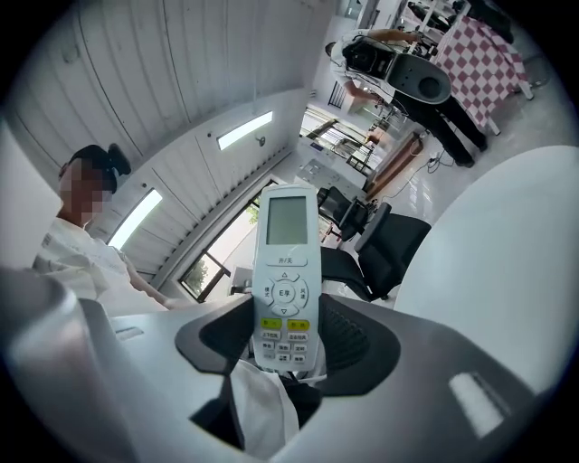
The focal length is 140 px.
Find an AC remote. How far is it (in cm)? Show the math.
Pixel: (286, 263)
Edges: (251, 276), (322, 280)
Apparent span = √((322 - 251)² + (280 - 276)²) = 71 px
Real span ≈ 5.2 cm
Distance from the camera = focal length · real span / apparent span = 140 · 5.2 / 71 = 10.3 cm
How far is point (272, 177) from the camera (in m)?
3.631
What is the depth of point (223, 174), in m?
2.573
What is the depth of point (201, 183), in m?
2.200
